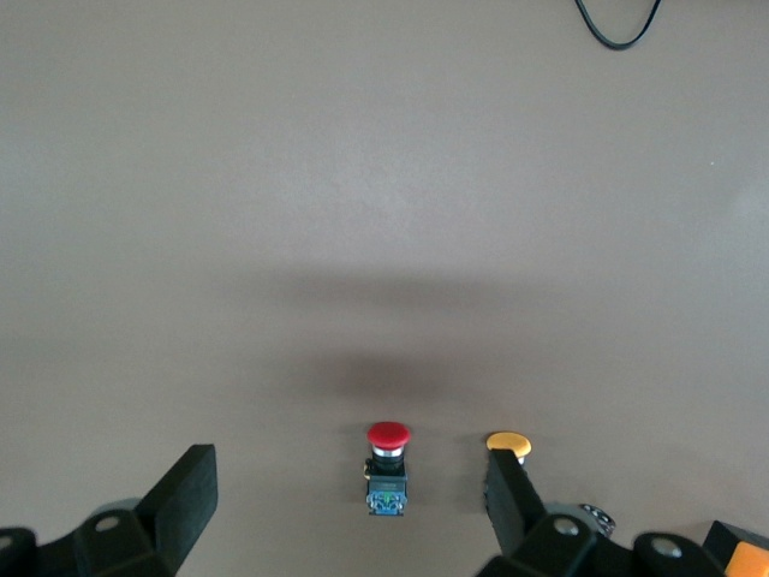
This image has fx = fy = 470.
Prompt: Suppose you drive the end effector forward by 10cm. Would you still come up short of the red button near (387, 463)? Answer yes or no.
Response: yes

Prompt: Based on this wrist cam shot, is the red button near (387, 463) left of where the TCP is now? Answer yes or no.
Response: no

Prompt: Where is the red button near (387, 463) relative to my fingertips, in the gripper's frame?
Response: right 1.3cm, then down 12.3cm, then forward 23.7cm

